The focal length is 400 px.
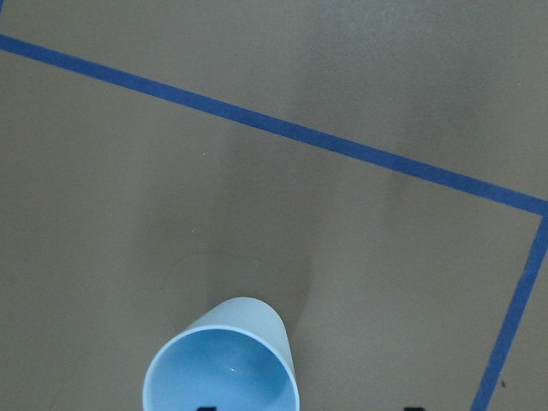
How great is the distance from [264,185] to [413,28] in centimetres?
13.9

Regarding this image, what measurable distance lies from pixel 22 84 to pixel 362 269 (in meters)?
0.268

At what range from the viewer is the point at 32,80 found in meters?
0.274

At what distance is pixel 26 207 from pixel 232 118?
0.160 metres

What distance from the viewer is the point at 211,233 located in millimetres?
272

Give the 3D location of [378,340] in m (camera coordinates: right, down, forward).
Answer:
(0.071, 0.092, 0.267)

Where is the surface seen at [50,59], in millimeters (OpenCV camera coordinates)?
(-154, -100, 272)

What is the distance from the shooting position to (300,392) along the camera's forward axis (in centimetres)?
27.6

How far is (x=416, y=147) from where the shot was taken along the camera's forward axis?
257 millimetres

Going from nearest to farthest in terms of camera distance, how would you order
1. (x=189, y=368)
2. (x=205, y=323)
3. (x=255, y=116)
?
(x=205, y=323) → (x=189, y=368) → (x=255, y=116)

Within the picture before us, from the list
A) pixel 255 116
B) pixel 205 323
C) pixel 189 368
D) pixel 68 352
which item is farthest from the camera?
pixel 68 352

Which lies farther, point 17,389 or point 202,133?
point 17,389

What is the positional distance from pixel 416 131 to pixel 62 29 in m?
0.249

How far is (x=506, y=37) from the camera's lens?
24.9 centimetres

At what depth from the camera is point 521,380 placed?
0.860ft

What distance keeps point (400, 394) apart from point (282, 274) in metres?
0.114

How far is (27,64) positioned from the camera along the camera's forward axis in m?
0.274

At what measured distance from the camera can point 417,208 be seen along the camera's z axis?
26.0 cm

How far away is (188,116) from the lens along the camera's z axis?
0.268 m

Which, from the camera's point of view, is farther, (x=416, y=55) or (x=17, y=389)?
(x=17, y=389)

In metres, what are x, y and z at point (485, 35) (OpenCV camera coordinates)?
(0.134, -0.107, 0.249)

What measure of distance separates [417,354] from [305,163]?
0.489 feet

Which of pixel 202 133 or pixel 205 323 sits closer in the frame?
pixel 205 323
